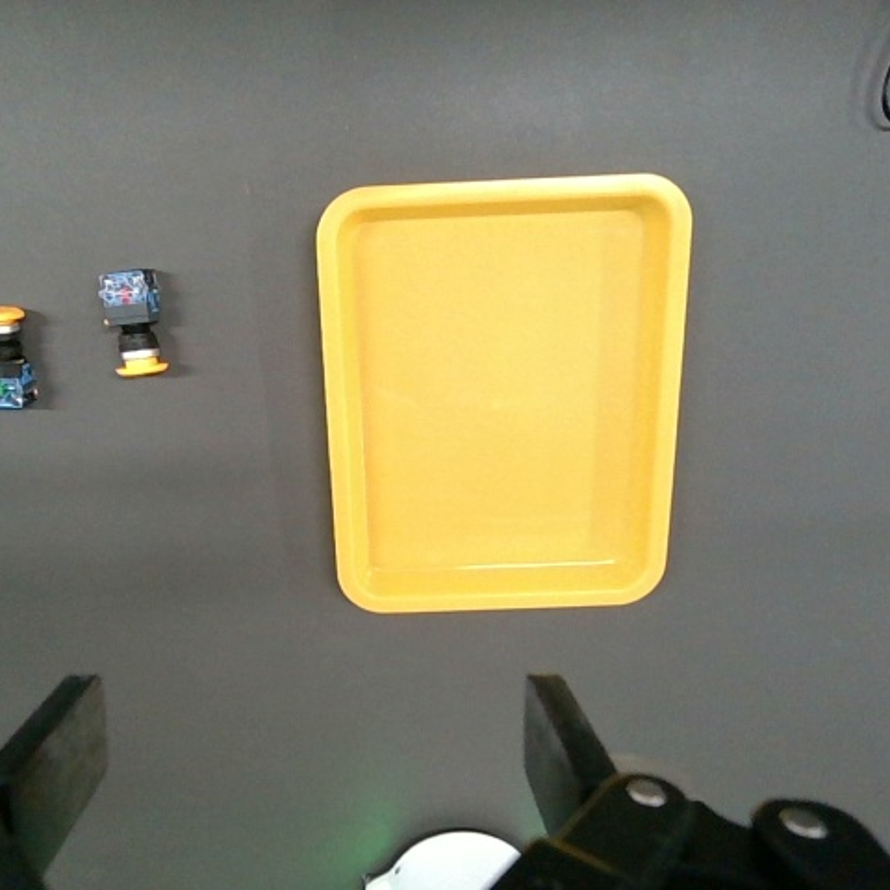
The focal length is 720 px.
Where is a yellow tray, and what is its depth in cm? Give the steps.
Pixel: (501, 390)
Edge pixels: (501, 181), (517, 609)
Size in the image = sqrt((517 - 501)^2 + (609 - 181)^2) = 428 px
Real size ≈ 33.5 cm
Depth = focal length * real size / size in the image = 720 * 33.5 / 428 = 56.4 cm
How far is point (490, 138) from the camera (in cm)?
51.5
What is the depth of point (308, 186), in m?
0.53
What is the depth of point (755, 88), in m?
0.50
